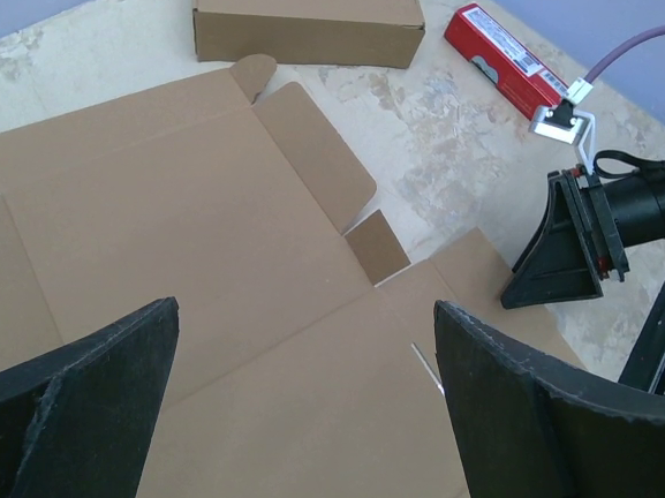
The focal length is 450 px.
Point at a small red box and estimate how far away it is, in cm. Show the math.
Position in the image: (474, 32)
Opposite edges: (489, 76), (520, 44)
Apparent size = √((520 - 489)² + (76 - 44)²) = 45 px
Real size ≈ 5.3 cm
Depth = focal length × real size / apparent size = 450 × 5.3 / 45 = 53.0 cm
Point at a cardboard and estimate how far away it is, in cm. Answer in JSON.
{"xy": [204, 196], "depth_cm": 43.5}
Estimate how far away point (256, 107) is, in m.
0.495
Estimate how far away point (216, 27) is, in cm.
47.5
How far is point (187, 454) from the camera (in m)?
0.337
